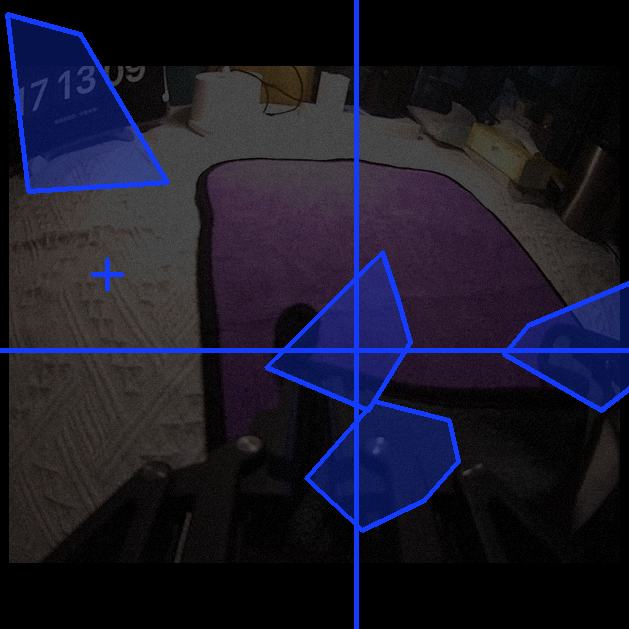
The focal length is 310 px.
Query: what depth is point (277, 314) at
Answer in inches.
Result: 6.3 inches.
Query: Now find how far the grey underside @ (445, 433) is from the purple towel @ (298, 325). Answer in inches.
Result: 3.5 inches.
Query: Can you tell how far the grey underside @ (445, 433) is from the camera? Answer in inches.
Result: 4.8 inches.
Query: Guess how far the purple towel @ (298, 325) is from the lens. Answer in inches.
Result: 6.0 inches.
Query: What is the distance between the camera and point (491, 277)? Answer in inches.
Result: 8.5 inches.
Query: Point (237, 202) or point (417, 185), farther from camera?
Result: Point (417, 185).
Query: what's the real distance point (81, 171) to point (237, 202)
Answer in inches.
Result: 7.8 inches.
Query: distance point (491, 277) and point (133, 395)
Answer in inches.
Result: 10.0 inches.
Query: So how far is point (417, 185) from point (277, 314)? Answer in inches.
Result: 9.2 inches.
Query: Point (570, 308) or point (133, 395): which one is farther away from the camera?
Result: Point (570, 308).
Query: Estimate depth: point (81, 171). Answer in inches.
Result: 8.9 inches.
